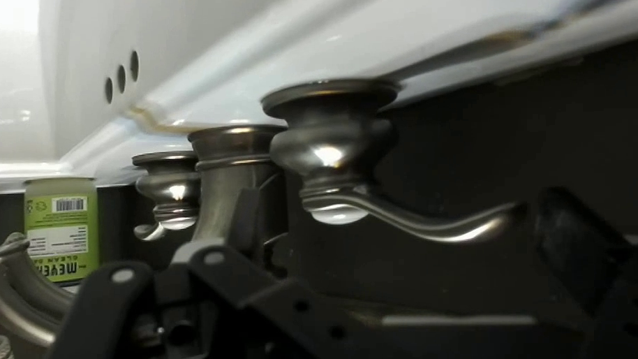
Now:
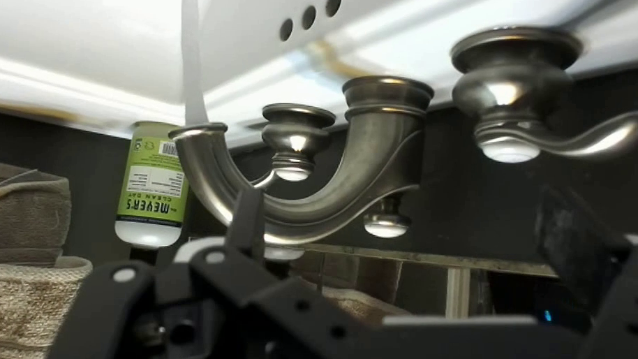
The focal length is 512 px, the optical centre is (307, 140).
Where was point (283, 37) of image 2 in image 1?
[108, 98]
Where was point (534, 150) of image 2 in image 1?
[363, 213]
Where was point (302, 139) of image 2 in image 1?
[181, 187]
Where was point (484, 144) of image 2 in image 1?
[313, 211]
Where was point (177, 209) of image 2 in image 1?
[87, 264]
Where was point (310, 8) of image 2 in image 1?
[120, 67]
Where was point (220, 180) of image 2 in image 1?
[30, 306]
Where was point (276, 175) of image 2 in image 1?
[163, 227]
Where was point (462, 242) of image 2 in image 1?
[341, 288]
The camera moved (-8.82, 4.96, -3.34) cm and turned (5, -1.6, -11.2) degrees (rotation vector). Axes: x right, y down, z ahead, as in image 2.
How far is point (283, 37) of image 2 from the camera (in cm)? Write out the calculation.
In image 1: (108, 98)
Lens distortion: small
Corrected for the turn = (108, 98) rotated by (-5, 1.6, 11.2) degrees = (133, 107)
Disparity in x = 133 − 283 = -150 px
Pixels from centre = 133 − 307 = -174 px
Depth = (focal length × move right − pixels from centre × move ahead) / disparity = (512 × (-8.82) − (-174) × (-3.34)) / (-150) = (-4515.84 − 581.16) / (-150) = -5097 / (-150) = 34.0 cm
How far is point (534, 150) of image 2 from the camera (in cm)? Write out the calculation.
In image 1: (363, 213)
Lens distortion: small
Corrected for the turn = (363, 213) rotated by (-5, 1.6, 11.2) degrees = (359, 270)
Disparity in x = 359 − 534 = -175 px
Pixels from centre = 359 − 307 = 52 px
Depth = (focal length × move right − pixels from centre × move ahead) / disparity = (512 × (-8.82) − 52 × (-3.34)) / (-175) = (-4515.84 − (-173.68)) / (-175) = -4342.16 / (-175) = 24.8 cm
